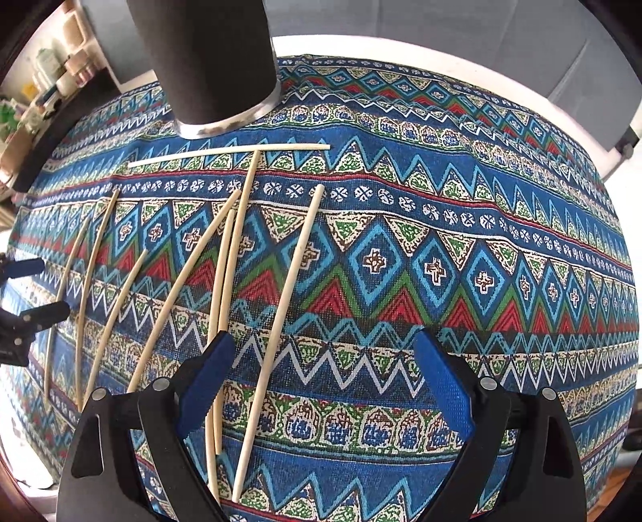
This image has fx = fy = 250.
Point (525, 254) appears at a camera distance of 13.2cm.
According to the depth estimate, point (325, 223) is 14.2cm from the camera.
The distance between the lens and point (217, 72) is 13.0cm.
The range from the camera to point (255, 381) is 11.2cm.
